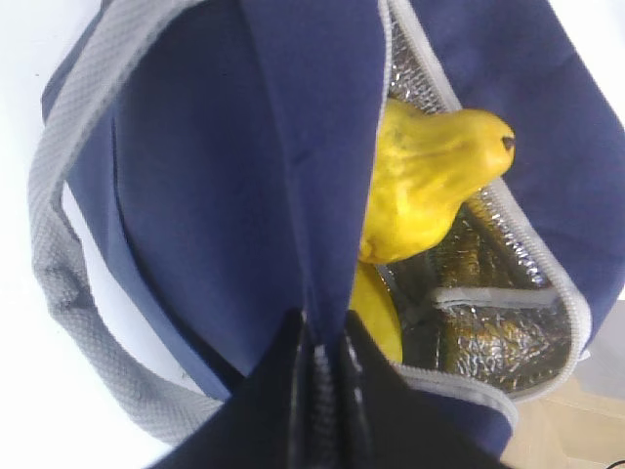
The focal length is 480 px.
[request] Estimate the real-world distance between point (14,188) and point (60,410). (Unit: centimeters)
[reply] Approximately 12.3 centimeters.
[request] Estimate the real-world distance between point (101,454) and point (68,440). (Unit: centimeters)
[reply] Approximately 1.9 centimeters.
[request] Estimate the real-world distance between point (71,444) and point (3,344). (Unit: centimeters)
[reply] Approximately 6.5 centimeters.
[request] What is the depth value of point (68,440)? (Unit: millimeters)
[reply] Estimated at 261 millimeters.
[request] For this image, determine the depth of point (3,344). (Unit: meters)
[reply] Point (3,344) sits about 0.254 meters away.
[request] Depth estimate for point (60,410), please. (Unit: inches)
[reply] It's roughly 10.3 inches from the lens.
